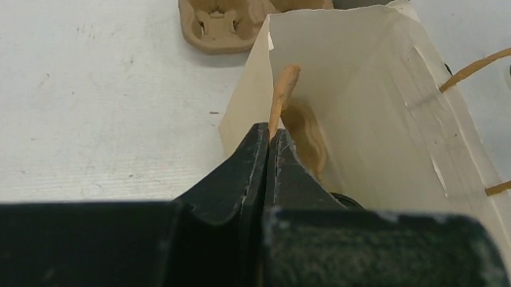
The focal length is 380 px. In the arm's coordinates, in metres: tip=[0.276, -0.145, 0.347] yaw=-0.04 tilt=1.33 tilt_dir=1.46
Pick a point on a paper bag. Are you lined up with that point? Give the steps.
Paper bag: pixel (405, 150)
Spot straight below the gripper: (195, 221)
Offset right in the image: about 0.158 m
Offset up in the image: about 0.047 m
Image right, in the arm's axes = (cos(yaw), sin(yaw)) = (cos(-0.04), sin(-0.04)) = (0.999, -0.040)
Image up, in the arm's axes = (-sin(yaw), cos(yaw)) = (0.040, 0.999)
Move = offset right * image right + offset up * image up = 0.158 * (0.999, -0.040) + 0.047 * (0.040, 0.999) = (0.160, 0.041) m
New position = tip + move = (0.276, -0.145) + (0.160, 0.041) = (0.436, -0.104) m
Length of the move = sqrt(0.160^2 + 0.041^2) = 0.165 m
Lined up (within 0.02 m)? 0.165 >= 0.02, so no
